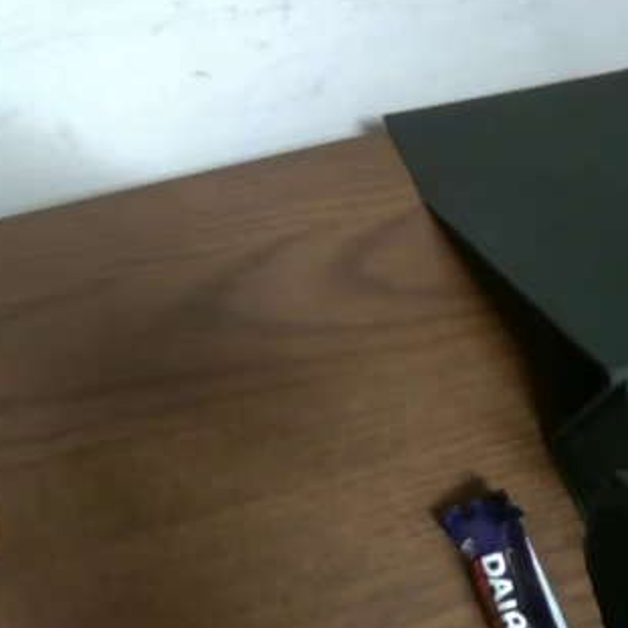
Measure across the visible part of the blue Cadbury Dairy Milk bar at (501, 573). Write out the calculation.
True span: about 2.9 cm
Edges: (478, 585), (536, 557)
Span in pixels = sqrt((536 - 478)^2 + (585 - 557)^2) = 64 px
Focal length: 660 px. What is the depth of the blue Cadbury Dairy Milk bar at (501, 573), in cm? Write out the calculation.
Distance = focal length * true span / span in pixels = 660 * 2.9 / 64 = 29.9 cm
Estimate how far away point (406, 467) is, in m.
0.330
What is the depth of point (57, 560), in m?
0.302
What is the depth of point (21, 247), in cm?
39.8
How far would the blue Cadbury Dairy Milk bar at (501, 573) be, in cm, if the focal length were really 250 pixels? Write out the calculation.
Distance = focal length * true span / span in pixels = 250 * 2.9 / 64 = 11.3 cm
